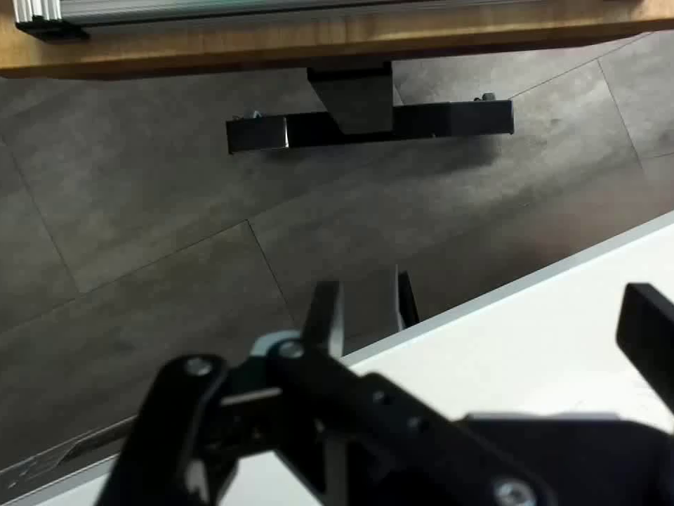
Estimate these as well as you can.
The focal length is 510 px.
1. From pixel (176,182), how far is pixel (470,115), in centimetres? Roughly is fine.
It's about 71 cm.
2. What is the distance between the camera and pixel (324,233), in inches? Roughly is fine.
Approximately 49 in.
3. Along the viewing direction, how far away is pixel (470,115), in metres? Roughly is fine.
The camera is 1.09 m from pixel (470,115).
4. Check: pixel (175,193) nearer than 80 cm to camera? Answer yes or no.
no
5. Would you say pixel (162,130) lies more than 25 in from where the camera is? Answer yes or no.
yes
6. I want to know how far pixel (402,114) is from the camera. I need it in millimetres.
Around 1100 mm.
